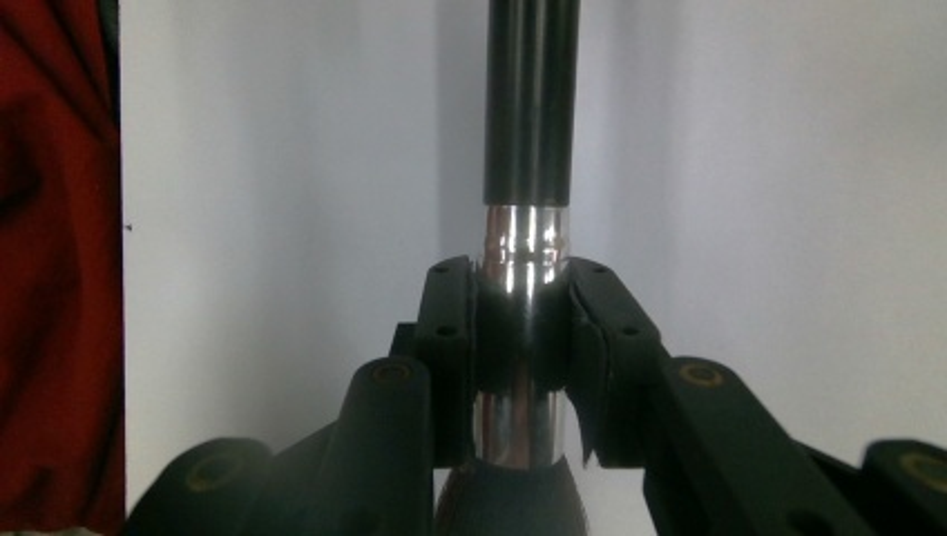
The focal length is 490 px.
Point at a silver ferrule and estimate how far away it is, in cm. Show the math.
Pixel: (521, 264)
Edges: (519, 468), (525, 206)
Size in pixels = √((525 - 519)² + (468 - 206)²) = 262 px
True size ≈ 4.4 cm
Distance from the camera = focal length · true size / size in pixels = 490 · 4.4 / 262 = 8.2 cm
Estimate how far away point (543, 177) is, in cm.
7.3
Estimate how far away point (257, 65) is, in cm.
15.2
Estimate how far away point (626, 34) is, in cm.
14.7
